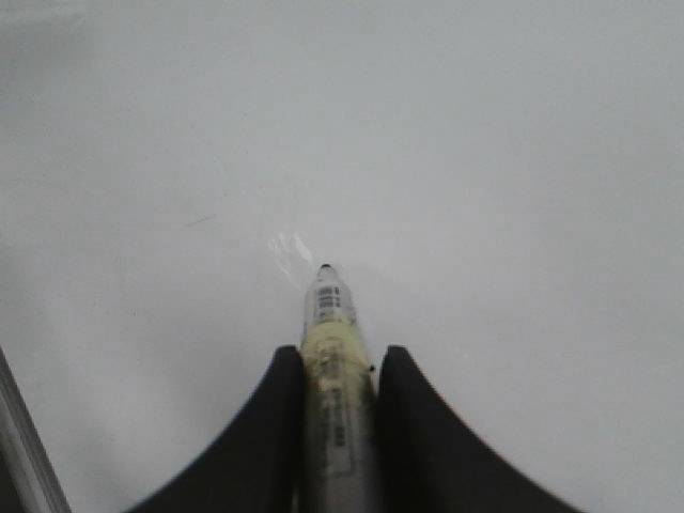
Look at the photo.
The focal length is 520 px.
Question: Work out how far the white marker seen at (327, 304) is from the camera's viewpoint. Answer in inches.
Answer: 6.0

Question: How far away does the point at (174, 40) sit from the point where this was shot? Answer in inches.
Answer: 10.4

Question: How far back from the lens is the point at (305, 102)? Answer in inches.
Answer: 9.3

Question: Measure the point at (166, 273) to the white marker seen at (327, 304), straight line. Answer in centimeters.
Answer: 10.5

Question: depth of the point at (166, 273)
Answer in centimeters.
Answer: 22.8

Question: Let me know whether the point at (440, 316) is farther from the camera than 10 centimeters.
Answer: Yes.

